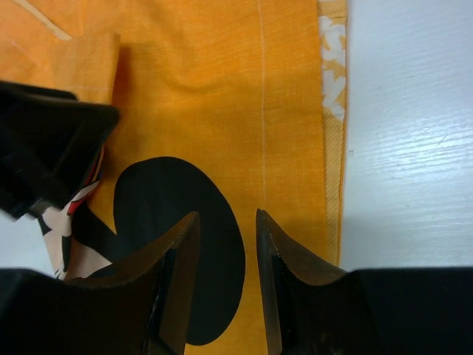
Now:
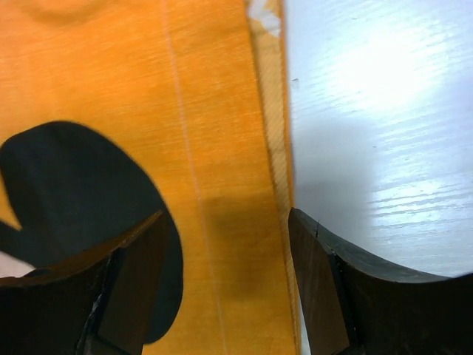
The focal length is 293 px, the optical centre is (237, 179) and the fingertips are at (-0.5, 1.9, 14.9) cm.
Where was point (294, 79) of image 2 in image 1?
[350, 150]
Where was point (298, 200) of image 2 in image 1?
[343, 240]
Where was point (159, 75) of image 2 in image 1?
[251, 135]
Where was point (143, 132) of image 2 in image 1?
[233, 172]
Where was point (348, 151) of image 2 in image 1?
[386, 207]
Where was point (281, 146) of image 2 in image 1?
[335, 196]
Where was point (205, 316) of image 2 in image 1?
[255, 326]
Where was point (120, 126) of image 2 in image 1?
[215, 166]
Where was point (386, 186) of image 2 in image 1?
[415, 236]
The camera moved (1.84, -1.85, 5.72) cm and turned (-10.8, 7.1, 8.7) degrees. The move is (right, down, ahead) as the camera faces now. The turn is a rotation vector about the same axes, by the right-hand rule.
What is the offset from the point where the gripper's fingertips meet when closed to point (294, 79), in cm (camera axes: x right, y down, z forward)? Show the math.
Match in image 1: (350, 150)
Lens distortion: small, but the point shifts too little to triangulate reliably
Estimated depth ≈ 14.3 cm
Right of the camera = (x - centre x) × depth / focal length = (294 - 237) × 14.3 / 293 = 2.8 cm
Down from the camera = (y - centre y) × depth / focal length = (79 - 179) × 14.3 / 293 = -4.9 cm
Offset = (right, down, depth) - fingertips = (2.8, -4.9, 14.3) - (-0.5, 1.9, 14.9) = (3.3, -6.8, -0.6) cm
Between the fingers? no
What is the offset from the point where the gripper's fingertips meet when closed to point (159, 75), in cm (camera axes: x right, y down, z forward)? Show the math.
Match in image 1: (251, 135)
Lens distortion: small
Corrected for the turn = (251, 135) rotated by (10.8, -7.1, -8.7) degrees = (203, 77)
Parallax in x = 203 - 159 = 44 px
Pixels from centre = 203 - 237 = -34 px
Depth = (focal length × move right - pixels from centre × move ahead) / parallax = (293 × 1.84 - (-34) × 5.72) / 44 = (539.12 - (-194.48)) / 44 = 733.6 / 44 = 16.7 cm
Right of the camera = (x - centre x) × depth / focal length = (159 - 237) × 16.7 / 293 = -4.4 cm
Down from the camera = (y - centre y) × depth / focal length = (75 - 179) × 16.7 / 293 = -5.9 cm
Offset = (right, down, depth) - fingertips = (-4.4, -5.9, 16.7) - (-0.5, 1.9, 14.9) = (-3.9, -7.8, 1.8) cm
Between the fingers? no
